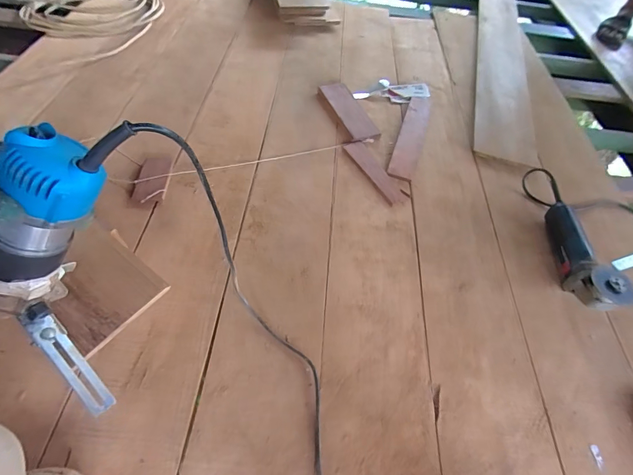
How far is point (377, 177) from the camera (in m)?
0.86
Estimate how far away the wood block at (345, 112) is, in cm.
97.0
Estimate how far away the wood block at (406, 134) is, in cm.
95.4
